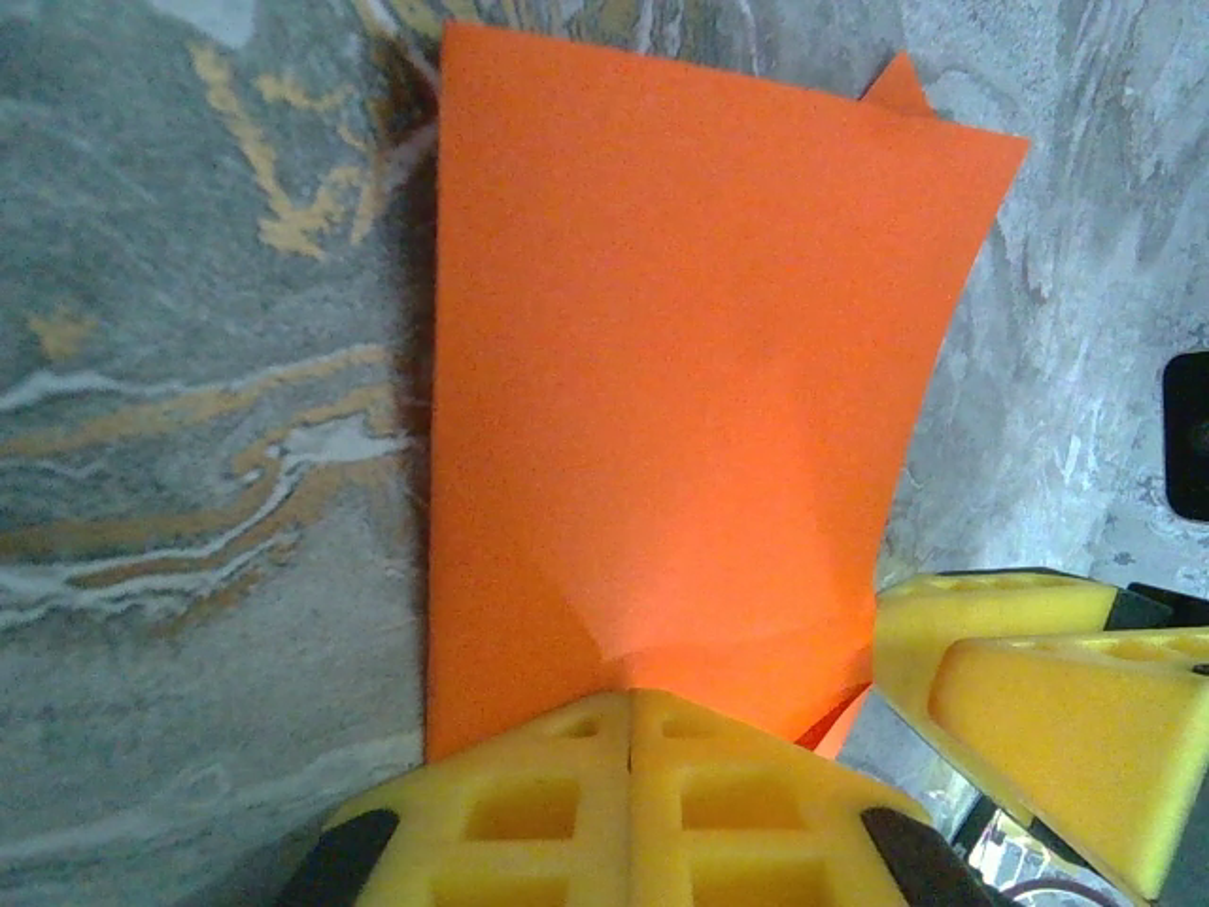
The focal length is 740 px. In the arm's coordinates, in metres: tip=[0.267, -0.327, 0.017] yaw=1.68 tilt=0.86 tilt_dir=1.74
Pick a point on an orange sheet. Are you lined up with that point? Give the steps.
Orange sheet: pixel (703, 269)
Where the gripper would land, going straight down: (608, 723)
Gap right in the picture: about 0.009 m
Gap up in the picture: about 0.056 m
Picture right, in the arm's axes = (cos(yaw), sin(yaw)) = (cos(1.68), sin(1.68)) = (-0.109, 0.994)
Picture up, in the arm's axes = (-sin(yaw), cos(yaw)) = (-0.994, -0.109)
Move = gap right * picture right + gap up * picture up = 0.009 * (-0.109, 0.994) + 0.056 * (-0.994, -0.109) = (-0.057, 0.003) m
Target = tip + move = (0.267, -0.327) + (-0.057, 0.003) = (0.210, -0.324) m
Distance to move = sqrt((-0.057)^2 + 0.003^2) = 0.057 m
Lined up (within 0.02 m)? 0.057 >= 0.02, so no
